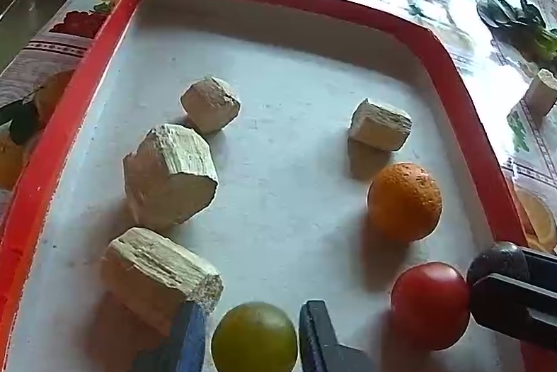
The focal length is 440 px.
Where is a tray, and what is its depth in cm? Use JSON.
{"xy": [285, 230], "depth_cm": 18.2}
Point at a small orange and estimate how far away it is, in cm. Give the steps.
Pixel: (403, 198)
Opposite edges: (404, 162), (404, 241)
Size in pixels = 241 − 162 = 79 px
Real size ≈ 3.4 cm
Depth = focal length × real size / size in pixels = 440 × 3.4 / 79 = 18.9 cm
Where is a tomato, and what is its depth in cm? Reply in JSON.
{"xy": [431, 294], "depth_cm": 14.7}
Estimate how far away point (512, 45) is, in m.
0.38
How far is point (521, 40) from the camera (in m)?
0.39
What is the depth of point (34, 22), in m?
0.25
